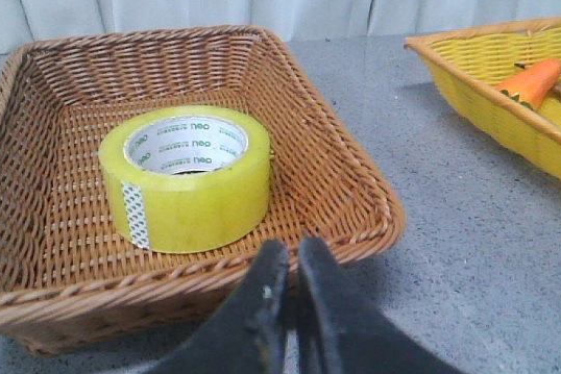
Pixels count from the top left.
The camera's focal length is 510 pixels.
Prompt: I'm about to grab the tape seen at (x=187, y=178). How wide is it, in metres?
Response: Approx. 0.103 m.

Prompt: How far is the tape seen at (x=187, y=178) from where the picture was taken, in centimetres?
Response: Approx. 30.6 cm.

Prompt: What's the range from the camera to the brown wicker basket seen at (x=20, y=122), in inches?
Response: Approx. 15.4 in.

